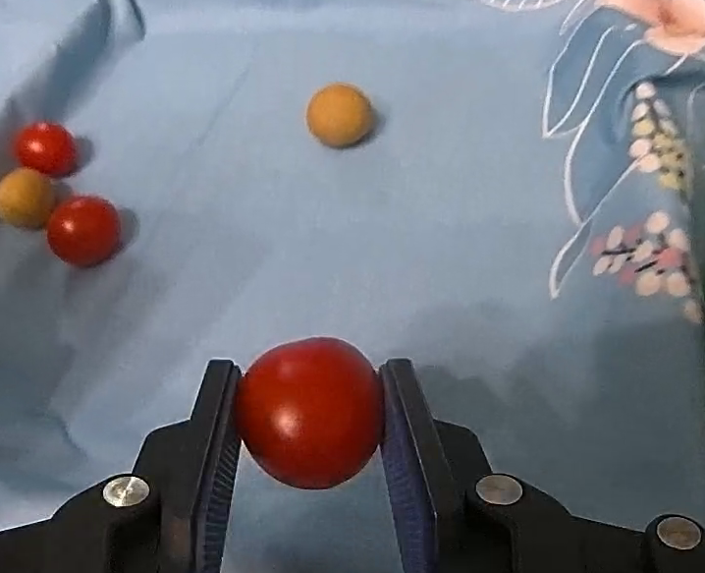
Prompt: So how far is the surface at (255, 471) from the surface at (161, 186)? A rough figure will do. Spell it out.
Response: thirteen centimetres

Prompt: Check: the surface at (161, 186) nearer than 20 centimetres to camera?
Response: no

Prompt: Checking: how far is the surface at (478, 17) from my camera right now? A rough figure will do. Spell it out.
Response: twenty-seven centimetres

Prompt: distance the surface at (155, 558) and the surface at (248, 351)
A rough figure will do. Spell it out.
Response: twelve centimetres

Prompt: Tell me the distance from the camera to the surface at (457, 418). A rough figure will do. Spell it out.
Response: seventeen centimetres

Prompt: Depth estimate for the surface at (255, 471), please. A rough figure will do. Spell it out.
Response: sixteen centimetres

